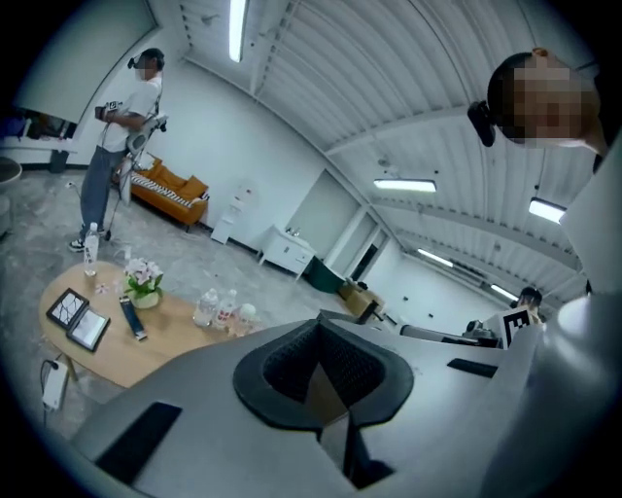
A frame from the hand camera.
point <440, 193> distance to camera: 199 cm
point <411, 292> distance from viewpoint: 437 cm
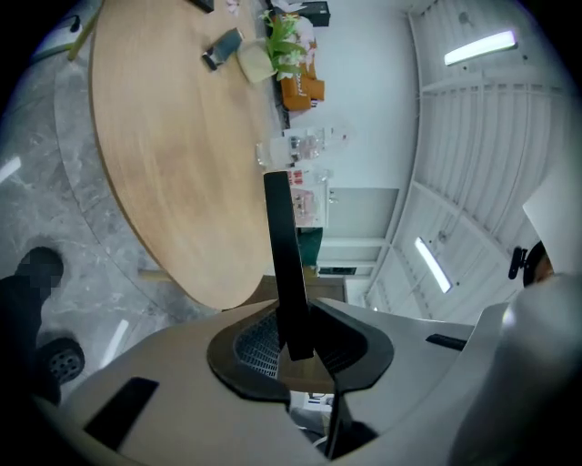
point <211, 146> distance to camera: 19 cm
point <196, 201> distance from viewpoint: 18 cm
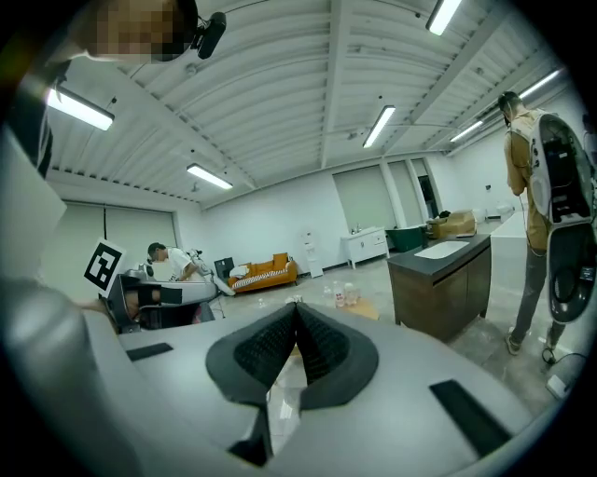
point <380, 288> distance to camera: 192 cm
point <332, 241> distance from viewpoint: 366 cm
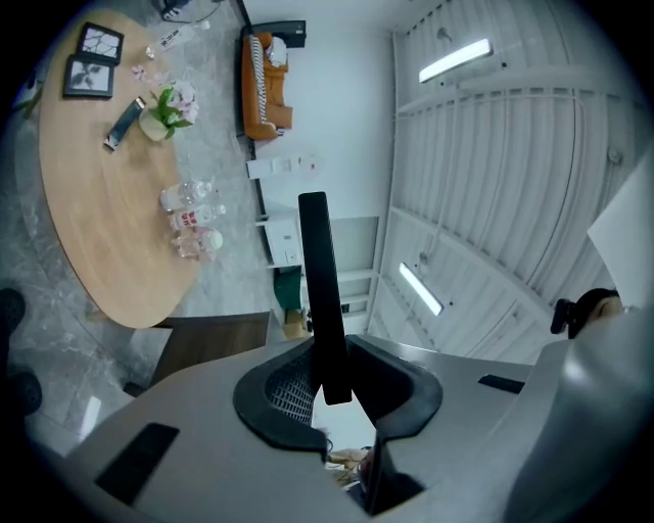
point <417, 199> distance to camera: 249 cm
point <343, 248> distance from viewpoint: 373 cm
